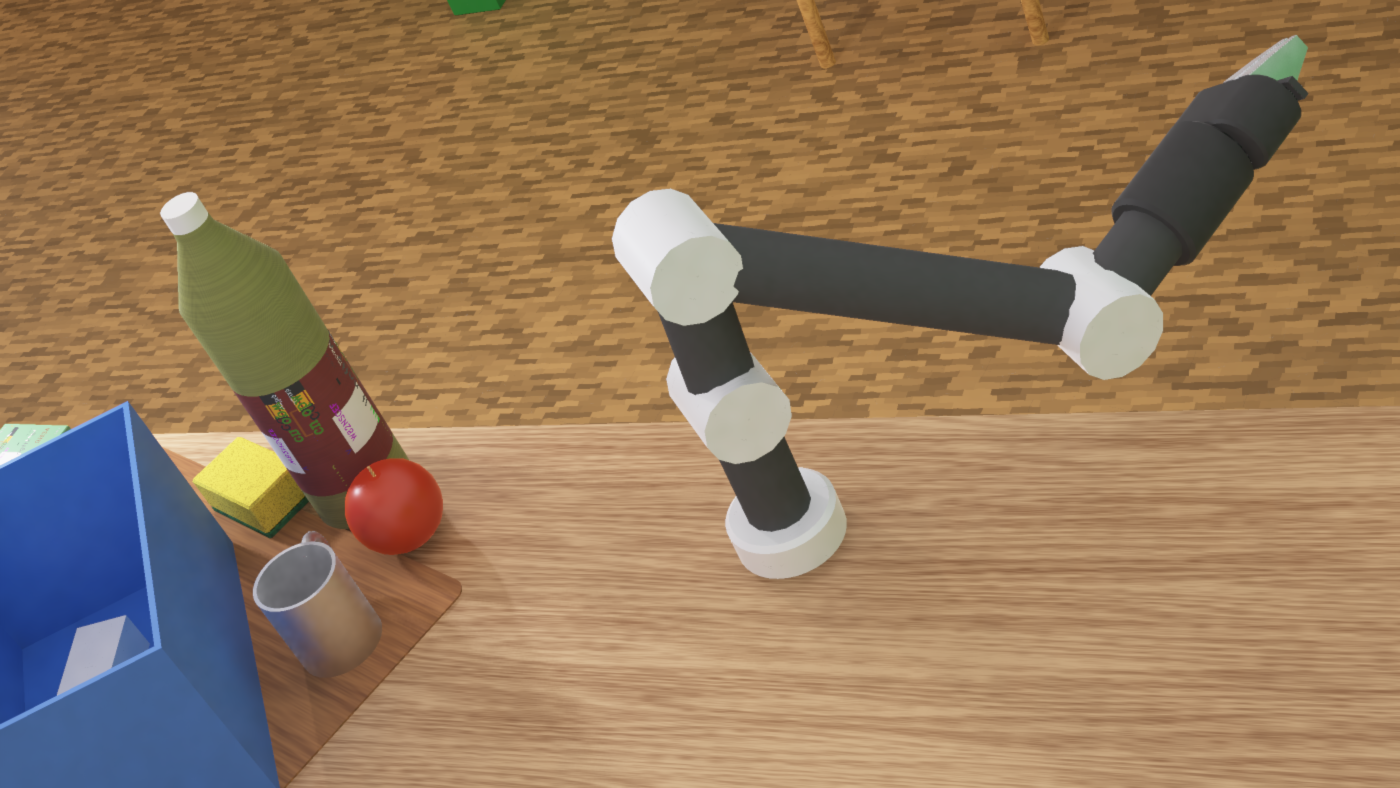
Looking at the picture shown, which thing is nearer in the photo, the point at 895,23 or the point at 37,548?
the point at 37,548

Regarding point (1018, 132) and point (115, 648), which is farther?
point (1018, 132)

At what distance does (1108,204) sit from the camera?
9.201 feet

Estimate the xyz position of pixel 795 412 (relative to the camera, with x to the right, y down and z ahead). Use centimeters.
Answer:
(13.5, 2.6, 271.0)

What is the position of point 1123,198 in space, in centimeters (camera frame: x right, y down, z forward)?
(28.3, -13.1, 128.3)

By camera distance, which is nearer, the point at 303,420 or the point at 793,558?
the point at 793,558

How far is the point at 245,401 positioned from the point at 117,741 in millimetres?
300

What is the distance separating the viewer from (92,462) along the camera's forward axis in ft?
5.025

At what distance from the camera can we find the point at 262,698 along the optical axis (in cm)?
146.8

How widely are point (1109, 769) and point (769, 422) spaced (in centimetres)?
31.6

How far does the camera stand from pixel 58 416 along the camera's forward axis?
336.7 cm

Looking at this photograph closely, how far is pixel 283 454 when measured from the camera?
1.535 metres

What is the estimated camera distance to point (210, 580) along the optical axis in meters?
1.491

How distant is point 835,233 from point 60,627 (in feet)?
5.320

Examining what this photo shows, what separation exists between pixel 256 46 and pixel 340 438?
285.0 centimetres

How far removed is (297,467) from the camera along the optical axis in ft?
5.052

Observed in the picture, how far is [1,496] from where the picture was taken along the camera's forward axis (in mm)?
1523

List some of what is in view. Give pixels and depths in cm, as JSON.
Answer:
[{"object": "sponge", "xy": [251, 487], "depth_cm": 160.2}, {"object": "bottle", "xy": [277, 357], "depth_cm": 146.5}]
